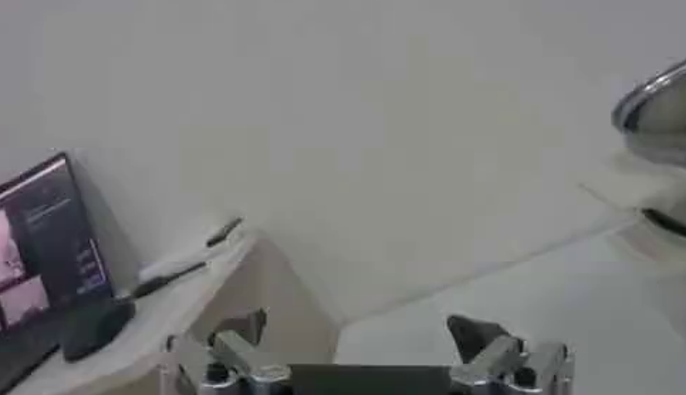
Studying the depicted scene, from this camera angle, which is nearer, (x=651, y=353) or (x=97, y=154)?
(x=651, y=353)

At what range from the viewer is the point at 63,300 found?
759 millimetres

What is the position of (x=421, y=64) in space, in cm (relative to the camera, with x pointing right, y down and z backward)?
(10.7, -18.2, -64.8)

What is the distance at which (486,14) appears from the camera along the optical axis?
2.028 ft

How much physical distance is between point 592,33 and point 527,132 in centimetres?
14.5

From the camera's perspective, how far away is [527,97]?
0.639 metres

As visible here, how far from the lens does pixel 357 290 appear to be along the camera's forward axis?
754mm

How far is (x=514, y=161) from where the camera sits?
66.5cm

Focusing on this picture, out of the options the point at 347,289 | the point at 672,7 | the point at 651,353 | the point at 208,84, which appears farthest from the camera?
the point at 347,289

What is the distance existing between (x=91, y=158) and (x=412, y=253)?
54.5 cm

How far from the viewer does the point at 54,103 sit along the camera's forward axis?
74.8cm

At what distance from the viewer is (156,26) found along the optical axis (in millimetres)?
690

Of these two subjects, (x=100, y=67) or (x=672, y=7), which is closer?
(x=672, y=7)

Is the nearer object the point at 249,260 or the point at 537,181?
the point at 537,181

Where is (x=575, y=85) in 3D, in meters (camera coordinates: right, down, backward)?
(0.309, -0.148, -0.626)

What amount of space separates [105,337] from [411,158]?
18.07 inches

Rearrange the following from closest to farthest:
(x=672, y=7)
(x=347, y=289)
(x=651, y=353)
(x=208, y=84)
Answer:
(x=651, y=353) → (x=672, y=7) → (x=208, y=84) → (x=347, y=289)

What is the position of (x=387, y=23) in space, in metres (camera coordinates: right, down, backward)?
(0.059, -0.236, -0.640)

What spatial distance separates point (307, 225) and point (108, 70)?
0.391 meters

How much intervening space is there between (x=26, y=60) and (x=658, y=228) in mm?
868

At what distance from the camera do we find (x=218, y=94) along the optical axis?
0.704 metres

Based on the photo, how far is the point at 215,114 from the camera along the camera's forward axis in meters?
0.713

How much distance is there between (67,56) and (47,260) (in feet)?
1.100
